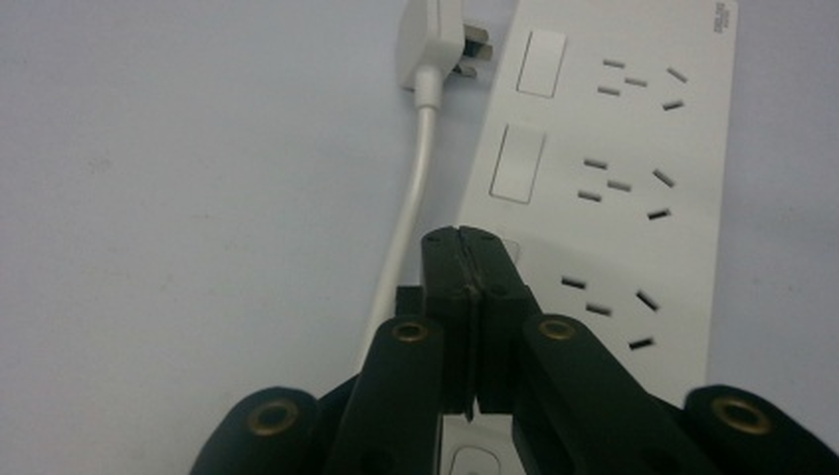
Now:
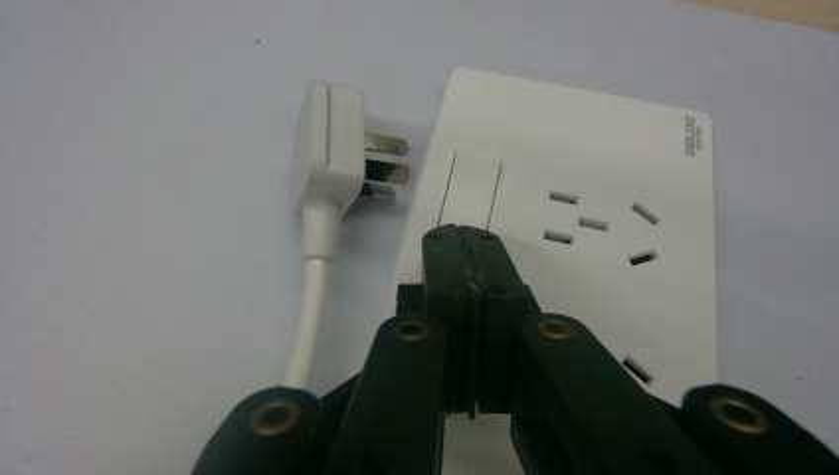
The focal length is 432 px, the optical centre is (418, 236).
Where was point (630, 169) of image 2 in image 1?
[667, 42]
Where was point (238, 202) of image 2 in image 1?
[355, 81]
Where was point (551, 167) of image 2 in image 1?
[605, 42]
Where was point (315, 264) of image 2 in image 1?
[427, 112]
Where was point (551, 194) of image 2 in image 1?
[604, 62]
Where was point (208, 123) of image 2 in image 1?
[326, 22]
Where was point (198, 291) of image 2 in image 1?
[332, 143]
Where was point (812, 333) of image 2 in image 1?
[806, 175]
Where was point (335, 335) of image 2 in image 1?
[435, 172]
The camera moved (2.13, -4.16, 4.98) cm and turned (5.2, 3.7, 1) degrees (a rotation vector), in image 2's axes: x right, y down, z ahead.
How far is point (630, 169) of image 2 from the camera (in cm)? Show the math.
Match in image 1: (667, 42)
Lens distortion: small
Corrected for the turn = (667, 42) rotated by (-5.2, -3.7, -1) degrees = (620, 89)
Disparity in y = 89 - 169 = -80 px
Pixels from centre = 89 - 236 = -147 px
Depth = (focal length × move down - pixels from centre × move ahead) / disparity = (432 × (-4.16) - (-147) × 4.98) / (-80) = (-1797.12 - (-732.06)) / (-80) = -1065.06 / (-80) = 13.3 cm
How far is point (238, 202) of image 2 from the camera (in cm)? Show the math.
Match in image 1: (355, 81)
Lens distortion: small
Corrected for the turn = (355, 81) rotated by (-5.2, -3.7, -1) degrees = (326, 124)
Disparity in x = 326 - 238 = 88 px
Pixels from centre = 326 - 418 = -92 px
Depth = (focal length × move right - pixels from centre × move ahead) / disparity = (432 × 2.13 - (-92) × 4.98) / 88 = (920.16 - (-458.16)) / 88 = 1378.32 / 88 = 15.7 cm
